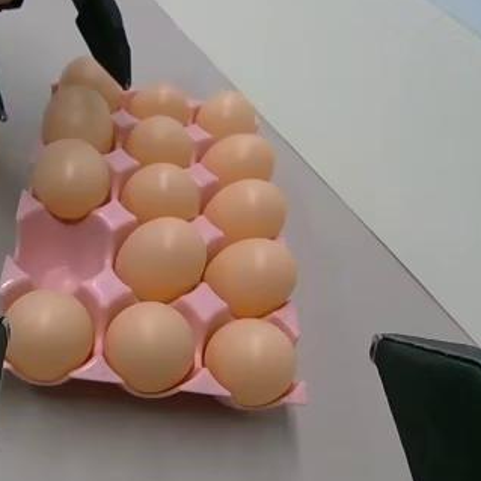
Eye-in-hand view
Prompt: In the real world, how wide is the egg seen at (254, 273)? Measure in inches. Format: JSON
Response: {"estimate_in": 1.6}

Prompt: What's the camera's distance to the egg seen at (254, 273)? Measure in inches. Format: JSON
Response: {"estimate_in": 10.8}

